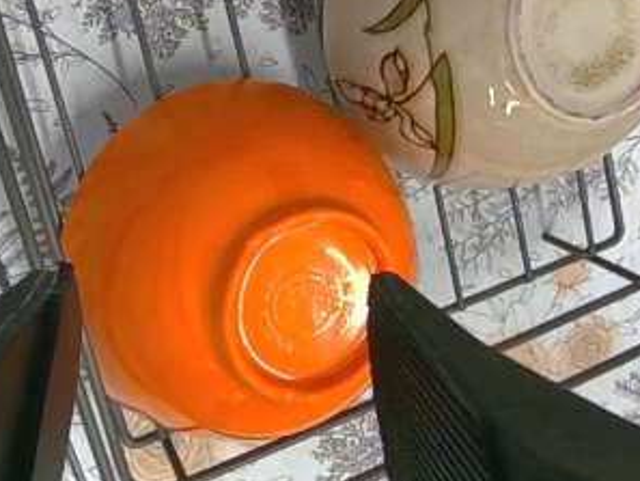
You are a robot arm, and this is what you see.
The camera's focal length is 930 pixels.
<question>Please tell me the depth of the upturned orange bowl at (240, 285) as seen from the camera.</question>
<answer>Its depth is about 24.7 centimeters.</answer>
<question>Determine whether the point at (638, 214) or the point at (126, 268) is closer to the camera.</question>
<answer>The point at (126, 268) is closest.</answer>
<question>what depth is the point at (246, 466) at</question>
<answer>About 35.5 centimeters from the camera.</answer>
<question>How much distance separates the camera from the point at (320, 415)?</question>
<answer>27.8 centimeters.</answer>
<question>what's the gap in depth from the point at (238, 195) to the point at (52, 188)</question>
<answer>About 4.6 centimeters.</answer>
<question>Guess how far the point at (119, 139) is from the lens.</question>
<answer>I'd estimate 26.8 centimeters.</answer>
